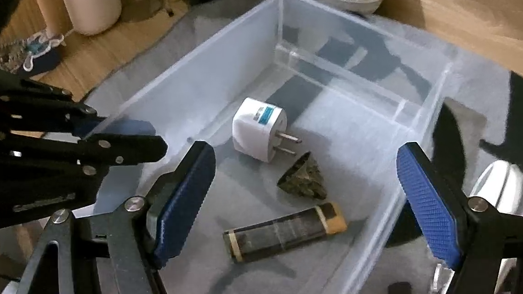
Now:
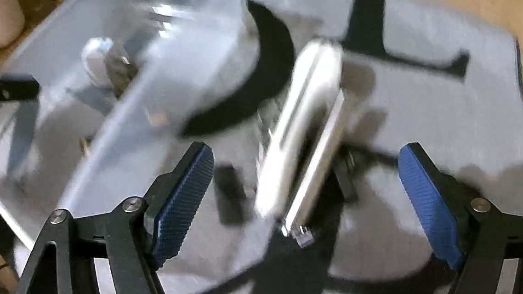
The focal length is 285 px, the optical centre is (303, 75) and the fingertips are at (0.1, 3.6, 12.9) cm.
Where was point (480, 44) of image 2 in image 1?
out of view
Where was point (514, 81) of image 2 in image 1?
out of view
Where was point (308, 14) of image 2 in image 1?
[474, 108]
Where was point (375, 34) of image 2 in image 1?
out of view
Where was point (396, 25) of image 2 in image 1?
out of view
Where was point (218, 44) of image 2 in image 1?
[393, 132]
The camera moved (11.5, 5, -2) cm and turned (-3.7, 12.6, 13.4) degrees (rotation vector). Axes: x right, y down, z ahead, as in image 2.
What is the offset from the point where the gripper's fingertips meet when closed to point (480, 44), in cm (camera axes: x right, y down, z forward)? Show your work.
Match in image 1: out of view, so can't triangulate
Depth: about 28.5 cm
Right of the camera: about 20.6 cm
Down from the camera: about -3.6 cm
From the fingertips = (right, down, depth) - fingertips = (20.6, -3.6, 28.5) - (0.1, 3.6, 12.9) = (20.5, -7.2, 15.6) cm
Is that point where the fingertips would close? no
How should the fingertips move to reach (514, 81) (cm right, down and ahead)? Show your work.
Match in image 1: out of view, so can't triangulate
Depth: about 25.1 cm
Right of the camera: about 23.3 cm
Down from the camera: about 0.7 cm
From the fingertips = (right, down, depth) - fingertips = (23.3, 0.7, 25.1) - (0.1, 3.6, 12.9) = (23.2, -2.9, 12.2) cm
Is that point where the fingertips would close? no
